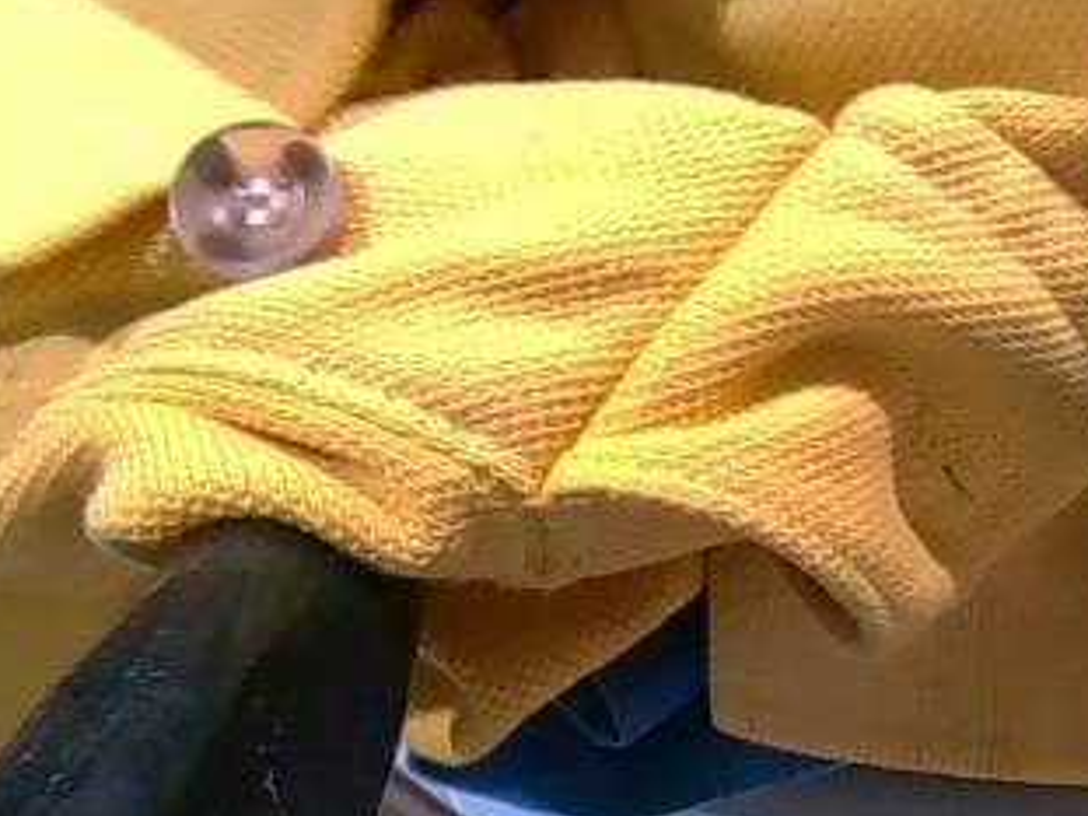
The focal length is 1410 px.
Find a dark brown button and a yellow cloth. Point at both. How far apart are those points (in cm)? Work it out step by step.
Dark brown button: pixel (260, 197), depth ≈ 8.9 cm
Yellow cloth: pixel (974, 197), depth ≈ 9.0 cm
Difference in the image plane ≈ 4.5 cm
Depth difference = 9.0 − 8.9 = 0.1 cm
Total distance = √(difference in the image plane² + depth difference²) = √(4.5² + 0.1²) = 4.5 cm
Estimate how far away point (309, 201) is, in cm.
8.9
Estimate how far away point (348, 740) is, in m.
0.085
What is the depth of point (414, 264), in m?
0.086
